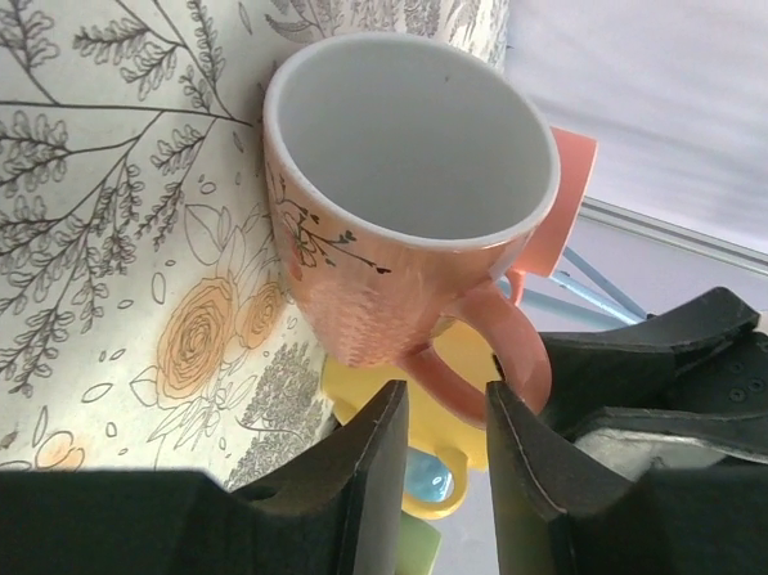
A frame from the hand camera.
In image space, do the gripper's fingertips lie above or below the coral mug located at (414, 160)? Below.
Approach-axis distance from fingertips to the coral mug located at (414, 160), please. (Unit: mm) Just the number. 82
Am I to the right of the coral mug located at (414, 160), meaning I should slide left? Yes.
